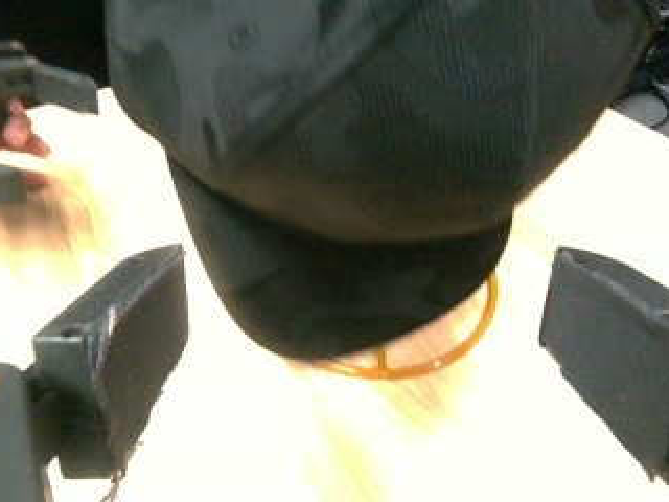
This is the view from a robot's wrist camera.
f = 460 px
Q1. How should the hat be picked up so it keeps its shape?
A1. Grip it gently, without crushing it

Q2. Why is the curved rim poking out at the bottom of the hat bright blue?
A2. The curved rim there is orange, not blue.

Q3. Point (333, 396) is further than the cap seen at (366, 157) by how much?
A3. 4.8 inches

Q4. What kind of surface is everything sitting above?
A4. A pale, wood-grained surface

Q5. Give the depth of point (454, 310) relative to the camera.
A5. 11.2 inches

